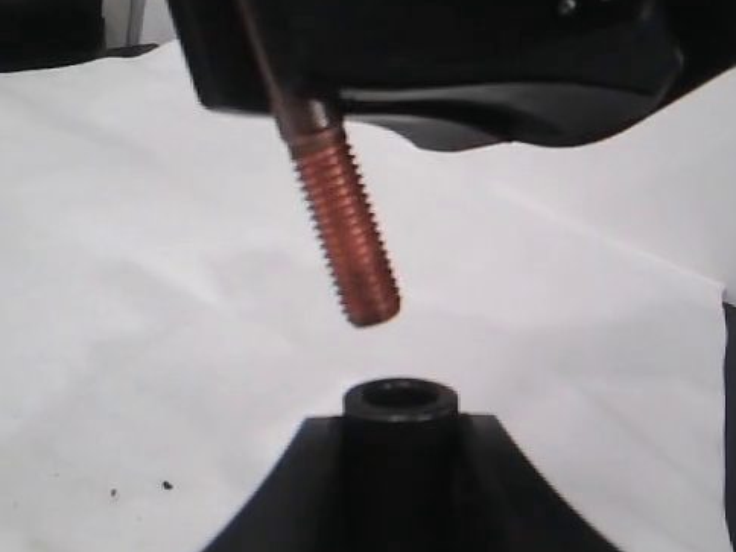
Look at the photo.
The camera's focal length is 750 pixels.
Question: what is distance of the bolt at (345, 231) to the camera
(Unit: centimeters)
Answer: 10.1 centimeters

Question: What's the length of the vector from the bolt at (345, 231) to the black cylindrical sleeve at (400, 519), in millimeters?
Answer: 42 millimeters

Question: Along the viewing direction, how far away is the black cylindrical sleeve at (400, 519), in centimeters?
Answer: 10.7 centimeters

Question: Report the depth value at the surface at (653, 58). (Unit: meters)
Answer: 0.125 meters

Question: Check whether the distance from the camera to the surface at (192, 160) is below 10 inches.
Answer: no

